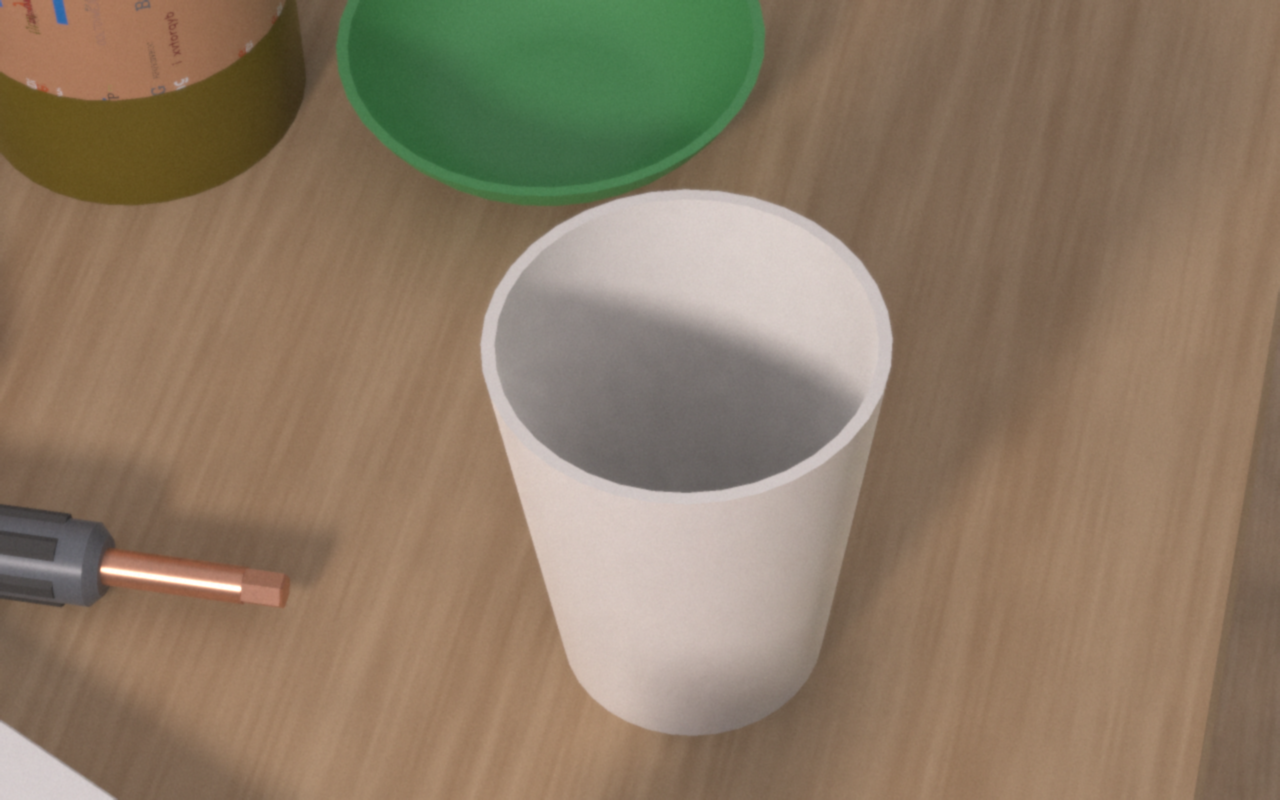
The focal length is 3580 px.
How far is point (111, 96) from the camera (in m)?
0.916
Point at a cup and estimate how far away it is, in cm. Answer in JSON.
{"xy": [688, 401], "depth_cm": 84.4}
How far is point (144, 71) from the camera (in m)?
0.911
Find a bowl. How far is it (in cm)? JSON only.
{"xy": [548, 88], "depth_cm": 96.7}
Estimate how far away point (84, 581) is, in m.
0.851
